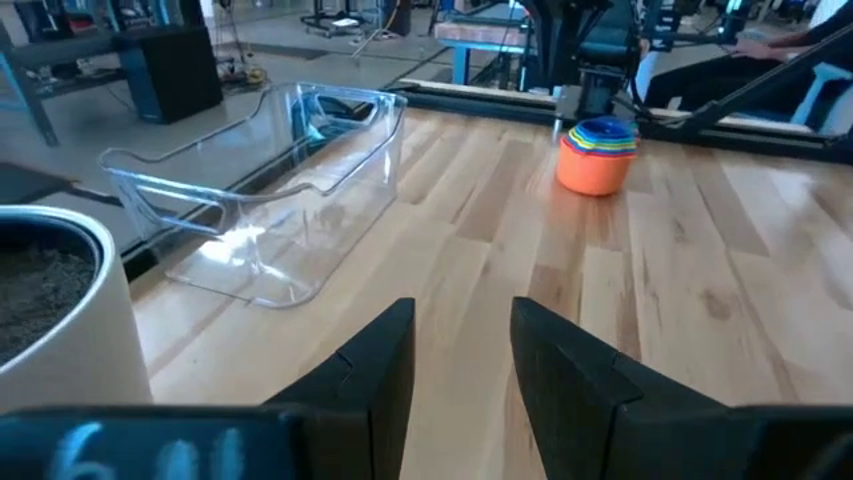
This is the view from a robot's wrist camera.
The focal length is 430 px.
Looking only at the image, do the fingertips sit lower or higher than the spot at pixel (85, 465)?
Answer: Higher.
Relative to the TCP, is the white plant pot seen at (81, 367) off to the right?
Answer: No.
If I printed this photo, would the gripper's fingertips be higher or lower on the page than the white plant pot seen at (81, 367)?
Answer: Higher.
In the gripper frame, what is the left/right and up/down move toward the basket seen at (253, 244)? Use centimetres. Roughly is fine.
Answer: Left: 14 centimetres and down: 6 centimetres.
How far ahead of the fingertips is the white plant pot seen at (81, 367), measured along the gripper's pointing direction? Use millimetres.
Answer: 26 millimetres.
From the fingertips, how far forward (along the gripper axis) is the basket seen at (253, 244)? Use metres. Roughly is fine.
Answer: 0.21 metres.
